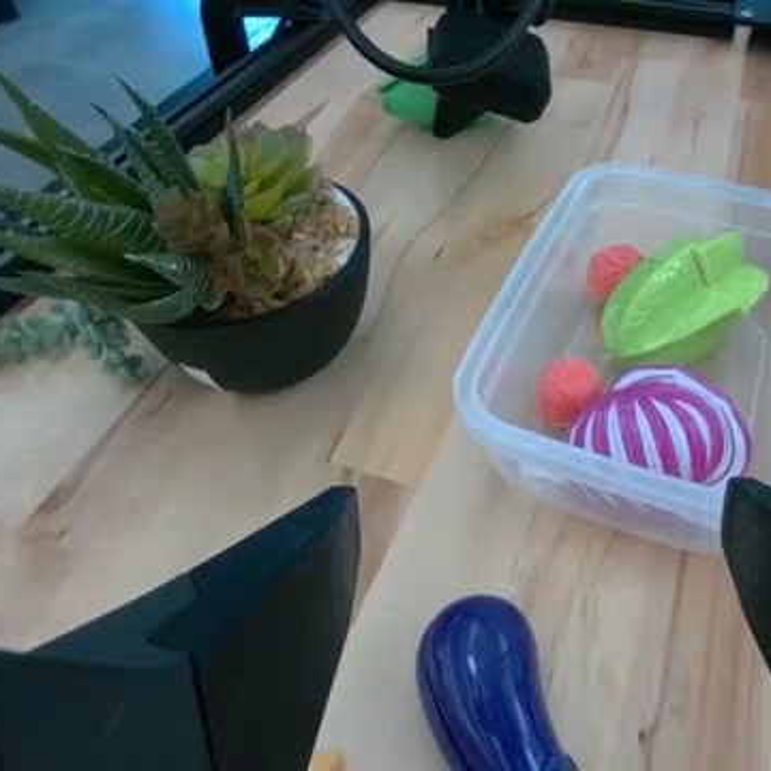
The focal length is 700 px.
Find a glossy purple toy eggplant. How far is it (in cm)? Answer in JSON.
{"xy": [478, 652], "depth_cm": 19.0}
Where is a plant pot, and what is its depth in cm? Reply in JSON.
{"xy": [255, 354], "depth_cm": 26.0}
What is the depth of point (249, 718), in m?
0.068
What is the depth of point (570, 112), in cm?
46.7
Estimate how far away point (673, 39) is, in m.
0.550
